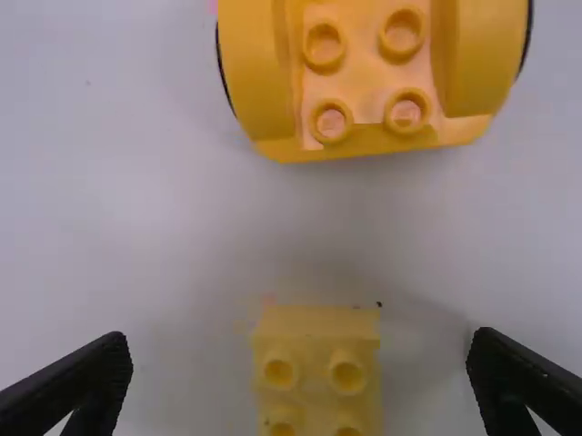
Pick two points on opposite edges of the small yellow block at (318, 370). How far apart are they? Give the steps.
Physical span ~ 3.1 cm
Edge pixels: (255, 370), (380, 370)
Span in pixels = 380 - 255 = 125 px
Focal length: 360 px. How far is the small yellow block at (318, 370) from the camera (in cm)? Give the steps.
Distance = focal length * physical span / span in pixels = 360 * 3.1 / 125 = 8.9 cm
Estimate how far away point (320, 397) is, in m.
0.087
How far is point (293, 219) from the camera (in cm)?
10.3
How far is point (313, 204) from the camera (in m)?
0.102
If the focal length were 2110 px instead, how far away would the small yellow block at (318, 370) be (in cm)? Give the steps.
Distance = focal length * physical span / span in pixels = 2110 * 3.1 / 125 = 52.3 cm
